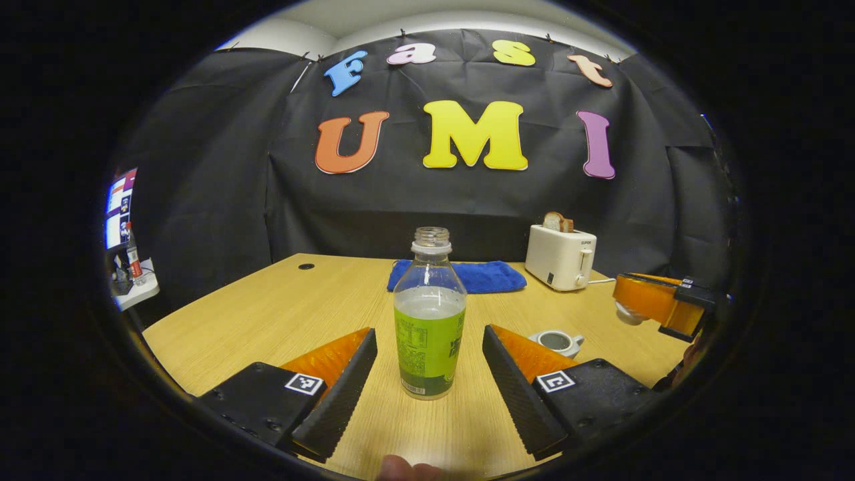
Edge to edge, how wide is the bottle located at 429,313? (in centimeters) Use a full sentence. The estimated width of the bottle located at 429,313 is 5.1 centimeters.
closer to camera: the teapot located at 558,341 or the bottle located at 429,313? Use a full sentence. Looking at the teapot located at 558,341 and the bottle located at 429,313, the camera sits closer to the bottle.
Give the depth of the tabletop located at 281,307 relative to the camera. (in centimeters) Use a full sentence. From where the picture was taken, the tabletop located at 281,307 is about 32.8 centimeters away.
